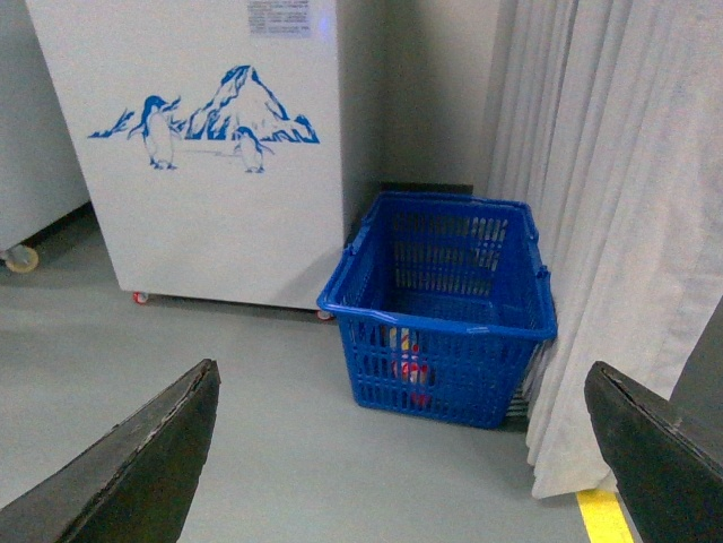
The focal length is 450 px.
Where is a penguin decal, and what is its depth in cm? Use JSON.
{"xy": [156, 129], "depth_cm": 78.5}
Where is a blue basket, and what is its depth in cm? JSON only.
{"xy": [437, 296], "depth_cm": 105.9}
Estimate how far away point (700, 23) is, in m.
0.34
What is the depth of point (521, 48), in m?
0.86
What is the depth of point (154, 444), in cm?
7.4
